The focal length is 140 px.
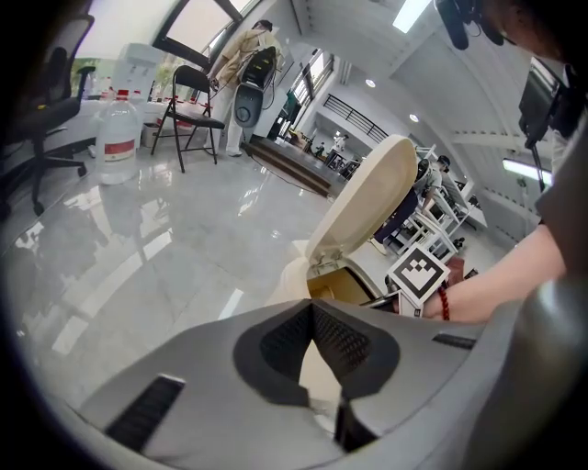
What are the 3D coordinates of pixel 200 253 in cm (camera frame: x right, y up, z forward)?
(-43.4, -9.9, 50.3)

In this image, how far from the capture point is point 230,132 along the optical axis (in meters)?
1.286

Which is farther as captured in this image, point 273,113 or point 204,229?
point 273,113

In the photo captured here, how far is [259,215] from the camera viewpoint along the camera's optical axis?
3.073 feet

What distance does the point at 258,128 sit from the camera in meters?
2.037

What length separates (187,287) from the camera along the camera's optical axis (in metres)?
0.383

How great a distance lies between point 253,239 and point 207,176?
0.704 meters

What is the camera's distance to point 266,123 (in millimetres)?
2117

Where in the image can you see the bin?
(322, 275)

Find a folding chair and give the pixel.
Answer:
[189,111]

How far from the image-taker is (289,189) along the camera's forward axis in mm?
1638

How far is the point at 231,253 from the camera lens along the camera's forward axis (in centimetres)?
59.4

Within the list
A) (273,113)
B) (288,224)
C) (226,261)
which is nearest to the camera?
(226,261)

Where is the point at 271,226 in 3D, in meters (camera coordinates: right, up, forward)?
(-0.215, 0.029, 0.917)

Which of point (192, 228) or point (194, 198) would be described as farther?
point (194, 198)

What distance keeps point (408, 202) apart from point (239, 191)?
1881 millimetres

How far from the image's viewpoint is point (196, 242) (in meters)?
0.524

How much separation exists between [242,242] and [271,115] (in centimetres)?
258.0

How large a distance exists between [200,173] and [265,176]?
2.449 ft
